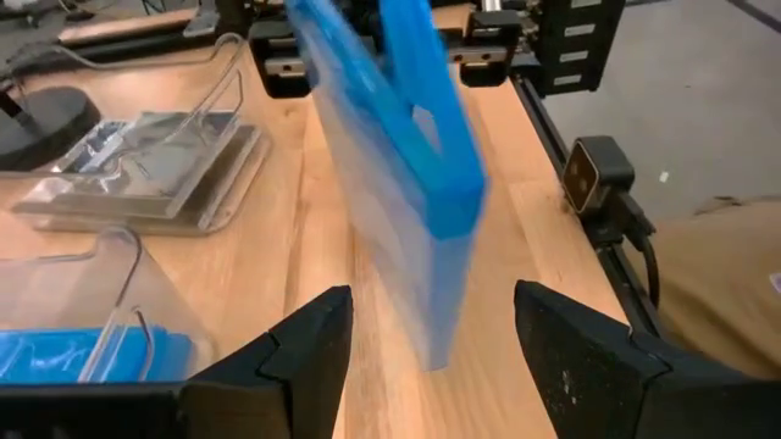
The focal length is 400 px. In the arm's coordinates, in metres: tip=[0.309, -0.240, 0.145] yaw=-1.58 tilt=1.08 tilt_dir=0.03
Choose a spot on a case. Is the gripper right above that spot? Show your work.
Case: pixel (409, 145)
Where the gripper would land: (431, 438)
Error right in the image ≈ -0.004 m
Error up in the image ≈ 0.021 m
Image right, in the arm's axes = (cos(yaw), sin(yaw)) = (cos(-1.58), sin(-1.58)) = (-0.009, -1.000)
Image up, in the arm's axes = (-sin(yaw), cos(yaw)) = (1.000, -0.009)
Move = error right · image right + error up · image up = -0.004 · (-0.009, -1.000) + 0.021 · (1.000, -0.009) = (0.021, 0.004) m
New position = tip + move = (0.309, -0.240) + (0.021, 0.004) = (0.330, -0.236) m
Length of the move = √(0.021² + 0.004²) = 0.021 m
Lined up (within 0.02 m)? 0.021 ≥ 0.02, so no
